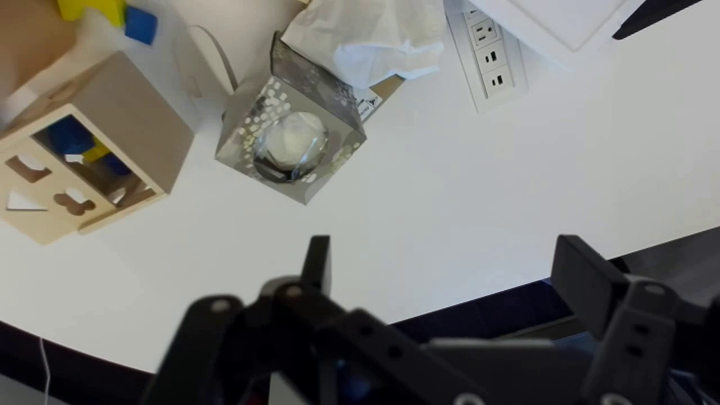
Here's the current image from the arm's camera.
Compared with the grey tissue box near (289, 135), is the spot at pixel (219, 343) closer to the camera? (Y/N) Y
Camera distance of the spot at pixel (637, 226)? 81.8 cm, roughly.
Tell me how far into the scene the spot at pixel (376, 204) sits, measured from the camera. Roughly 71.5 cm.
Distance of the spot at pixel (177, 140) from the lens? Close to 55.7 cm.
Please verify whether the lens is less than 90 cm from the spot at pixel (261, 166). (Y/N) Y
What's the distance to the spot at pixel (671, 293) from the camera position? It's roughly 11.5 cm from the lens.
